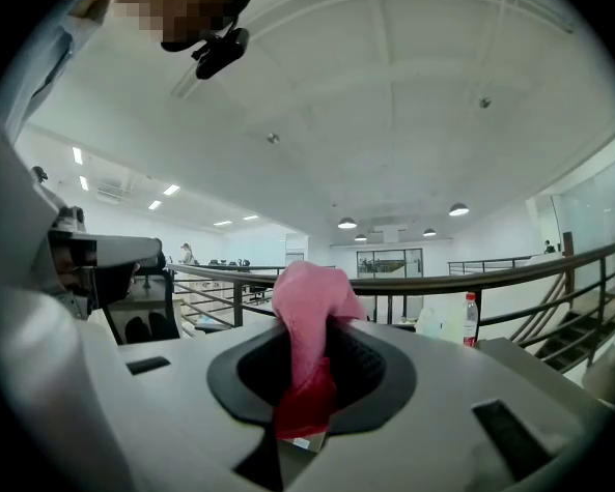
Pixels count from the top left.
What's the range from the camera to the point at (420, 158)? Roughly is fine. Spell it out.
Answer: Two hundred eighty-six centimetres
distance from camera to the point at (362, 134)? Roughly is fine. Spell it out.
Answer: Two hundred fifty-five centimetres
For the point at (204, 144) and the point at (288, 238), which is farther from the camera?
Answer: The point at (288, 238)
